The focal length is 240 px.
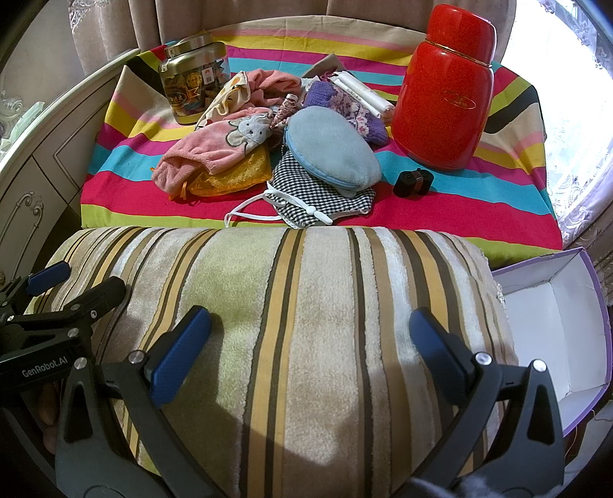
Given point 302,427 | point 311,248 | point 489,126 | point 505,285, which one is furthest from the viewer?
point 489,126

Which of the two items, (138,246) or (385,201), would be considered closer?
(138,246)

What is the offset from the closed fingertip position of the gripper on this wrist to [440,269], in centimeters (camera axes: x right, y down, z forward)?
(7.9, -1.8, 0.0)

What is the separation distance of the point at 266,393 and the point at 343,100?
32.7 cm

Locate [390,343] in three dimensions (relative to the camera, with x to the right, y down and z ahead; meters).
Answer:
(0.038, 0.050, 0.100)

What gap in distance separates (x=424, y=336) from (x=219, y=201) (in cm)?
24.7

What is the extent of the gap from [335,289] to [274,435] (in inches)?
3.05

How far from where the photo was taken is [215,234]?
158mm

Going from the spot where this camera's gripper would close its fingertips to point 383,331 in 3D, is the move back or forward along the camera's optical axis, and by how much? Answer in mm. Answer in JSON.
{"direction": "back", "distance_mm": 25}

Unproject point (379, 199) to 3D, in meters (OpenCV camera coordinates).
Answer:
(0.078, -0.044, 0.254)

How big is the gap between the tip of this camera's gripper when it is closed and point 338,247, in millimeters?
37

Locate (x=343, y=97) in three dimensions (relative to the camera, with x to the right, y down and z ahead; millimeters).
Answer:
(45, -191, 277)

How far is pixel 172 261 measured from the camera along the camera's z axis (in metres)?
0.14

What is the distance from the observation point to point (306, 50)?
19.53 inches

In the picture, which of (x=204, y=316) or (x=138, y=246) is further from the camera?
(x=138, y=246)

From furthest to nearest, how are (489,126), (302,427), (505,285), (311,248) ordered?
1. (489,126)
2. (505,285)
3. (311,248)
4. (302,427)

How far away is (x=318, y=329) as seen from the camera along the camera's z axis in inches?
4.10

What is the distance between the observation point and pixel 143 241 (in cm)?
15.2

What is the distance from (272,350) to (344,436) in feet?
0.17

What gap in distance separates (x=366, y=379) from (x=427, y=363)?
0.093 ft

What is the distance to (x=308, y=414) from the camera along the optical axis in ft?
0.25

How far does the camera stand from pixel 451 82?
188mm

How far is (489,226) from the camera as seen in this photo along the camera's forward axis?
0.23m

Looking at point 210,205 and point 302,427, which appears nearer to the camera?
point 302,427

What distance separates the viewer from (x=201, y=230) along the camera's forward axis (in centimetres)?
17.1

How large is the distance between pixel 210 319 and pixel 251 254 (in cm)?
4.7

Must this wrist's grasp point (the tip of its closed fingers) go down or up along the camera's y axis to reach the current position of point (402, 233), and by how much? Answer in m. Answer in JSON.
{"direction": "up", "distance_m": 0.040}
